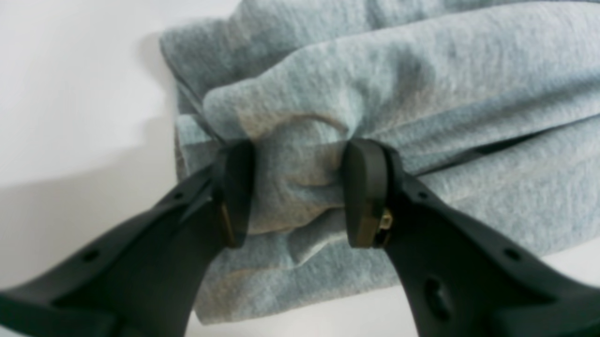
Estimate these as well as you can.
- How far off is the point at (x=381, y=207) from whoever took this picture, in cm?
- I'd estimate 8.1 cm.
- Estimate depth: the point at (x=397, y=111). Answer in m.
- 0.102 m.
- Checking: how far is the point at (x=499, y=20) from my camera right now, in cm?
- About 9.3 cm.
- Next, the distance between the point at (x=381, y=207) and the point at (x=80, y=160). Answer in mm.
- Approximately 137 mm.
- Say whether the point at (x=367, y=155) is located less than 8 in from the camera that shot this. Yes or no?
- Yes
